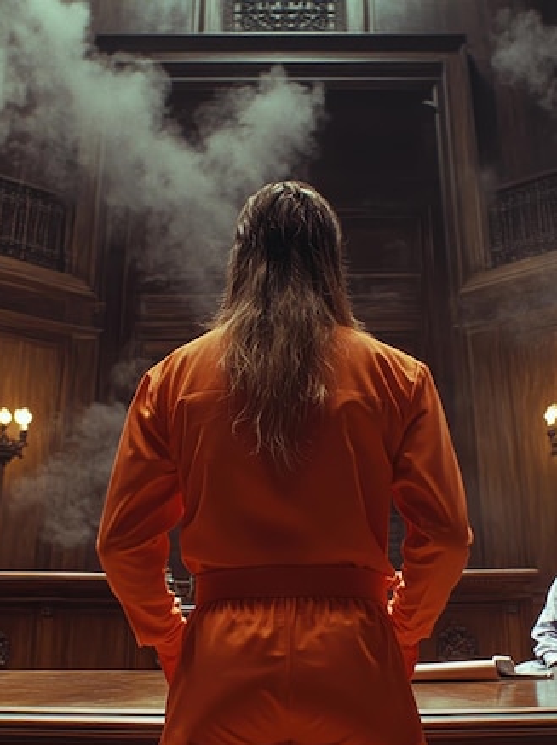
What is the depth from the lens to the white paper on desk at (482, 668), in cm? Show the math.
Edges: (412, 675), (552, 670)
Real size across the view ≈ 34.9 cm
Size in pixels = √((552 − 412)² + (675 − 670)²) = 140 px
Focal length ≈ 820 px
Distance = focal length × real size ÷ size in pixels = 820 × 34.9 ÷ 140 = 204.4 cm
